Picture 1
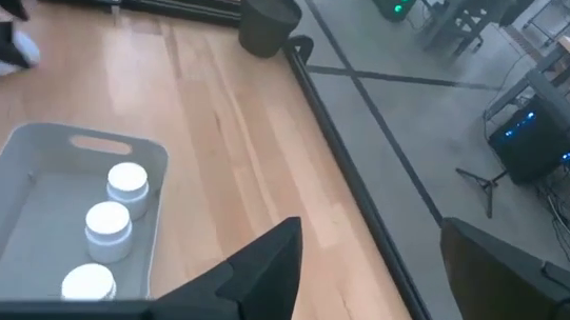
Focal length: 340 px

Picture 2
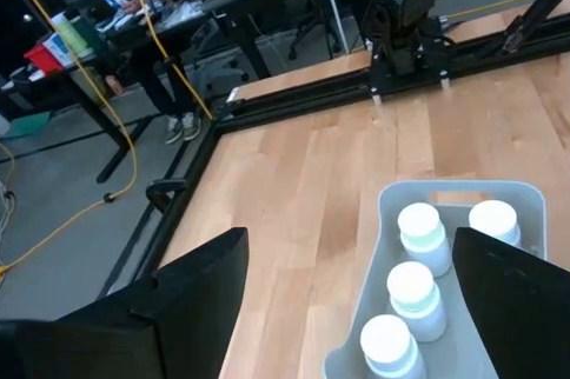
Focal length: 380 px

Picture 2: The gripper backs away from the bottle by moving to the left.
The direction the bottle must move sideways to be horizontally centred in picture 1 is right.
